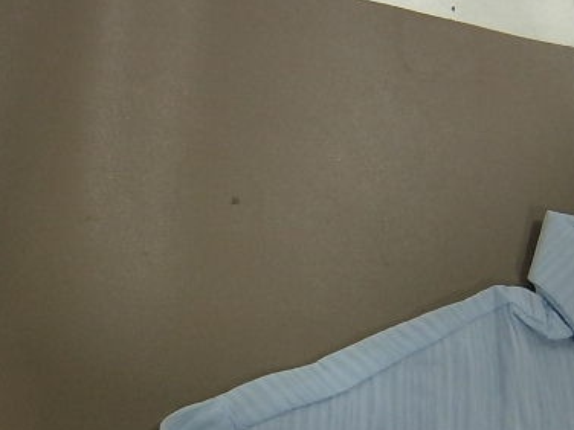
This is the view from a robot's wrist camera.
Find out if the spot at column 359, row 363 is farther than 15 centimetres from the camera
Yep
Distance of the spot at column 507, row 252 from the lens in centimeters? Digits only.
33.6
Of the spot at column 515, row 86 and the spot at column 60, row 397, which has the smaller depth?
spot at column 60, row 397
Calculate the distance from the spot at column 515, row 86 to the spot at column 541, row 186. [centimeters] Digits only.
5.5
How far is the spot at column 467, row 380 from where the picture was taken in centimeters? Digits only.
30.5
Estimate the camera's range to the spot at column 406, row 244. [centimeters] Digits only.
31.9
